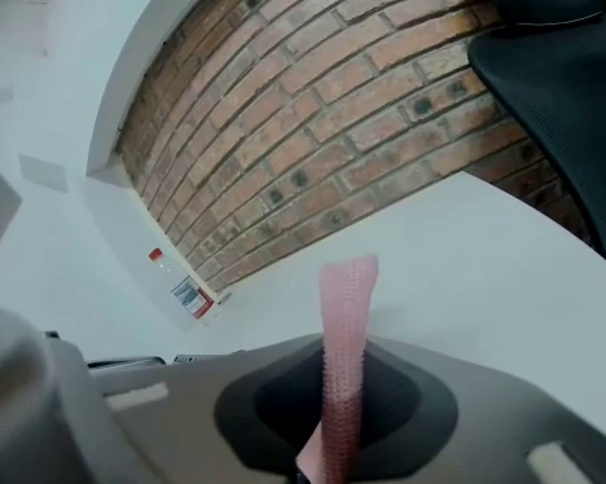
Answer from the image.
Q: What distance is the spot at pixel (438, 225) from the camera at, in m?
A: 0.22m
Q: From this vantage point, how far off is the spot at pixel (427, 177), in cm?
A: 33cm
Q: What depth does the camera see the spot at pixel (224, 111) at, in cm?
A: 41cm
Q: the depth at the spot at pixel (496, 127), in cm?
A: 23cm
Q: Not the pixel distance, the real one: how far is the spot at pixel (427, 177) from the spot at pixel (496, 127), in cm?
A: 18cm
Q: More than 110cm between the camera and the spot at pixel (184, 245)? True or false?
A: false
